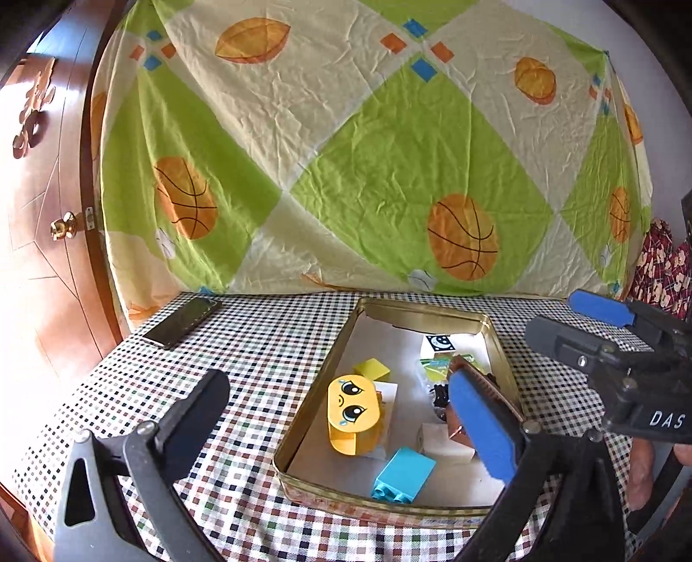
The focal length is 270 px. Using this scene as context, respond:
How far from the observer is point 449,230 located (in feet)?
1.391

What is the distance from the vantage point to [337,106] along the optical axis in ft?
1.119

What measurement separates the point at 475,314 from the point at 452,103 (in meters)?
0.353

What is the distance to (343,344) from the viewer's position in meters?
0.317

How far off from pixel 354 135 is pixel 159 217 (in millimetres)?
390

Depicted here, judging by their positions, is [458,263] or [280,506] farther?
[458,263]

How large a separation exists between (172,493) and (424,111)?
0.496 m

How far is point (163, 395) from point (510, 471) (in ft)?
1.087

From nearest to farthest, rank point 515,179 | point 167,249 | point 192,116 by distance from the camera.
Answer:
point 192,116
point 515,179
point 167,249

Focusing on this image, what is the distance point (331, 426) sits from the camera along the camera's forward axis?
0.177m

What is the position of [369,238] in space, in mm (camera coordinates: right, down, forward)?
(54, -98, 446)

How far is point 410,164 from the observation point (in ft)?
1.248

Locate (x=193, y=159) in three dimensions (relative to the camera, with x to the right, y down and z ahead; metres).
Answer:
(-0.255, -0.241, 0.372)

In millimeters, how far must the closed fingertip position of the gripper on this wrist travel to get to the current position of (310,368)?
198

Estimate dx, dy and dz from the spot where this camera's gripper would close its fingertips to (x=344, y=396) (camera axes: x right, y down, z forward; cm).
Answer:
(0.5, 4.3, 6.2)

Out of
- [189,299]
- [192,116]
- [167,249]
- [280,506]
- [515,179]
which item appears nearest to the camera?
[280,506]

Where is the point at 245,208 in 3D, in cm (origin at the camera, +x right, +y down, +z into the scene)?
(-16.2, -15.2, 42.5)

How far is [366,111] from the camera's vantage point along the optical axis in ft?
1.129

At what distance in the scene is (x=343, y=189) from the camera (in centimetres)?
40.4

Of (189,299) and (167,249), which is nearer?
(167,249)

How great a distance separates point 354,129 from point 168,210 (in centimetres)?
36.1

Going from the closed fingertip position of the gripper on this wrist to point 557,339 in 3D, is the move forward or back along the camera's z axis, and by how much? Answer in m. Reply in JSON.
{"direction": "back", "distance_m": 0.039}

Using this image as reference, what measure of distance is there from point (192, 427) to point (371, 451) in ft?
0.554

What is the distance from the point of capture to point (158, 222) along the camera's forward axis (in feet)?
1.373

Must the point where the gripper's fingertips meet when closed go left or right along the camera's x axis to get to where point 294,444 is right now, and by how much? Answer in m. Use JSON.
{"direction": "left", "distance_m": 0.035}

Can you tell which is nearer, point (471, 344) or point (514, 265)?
point (471, 344)

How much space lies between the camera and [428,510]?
0.114 meters
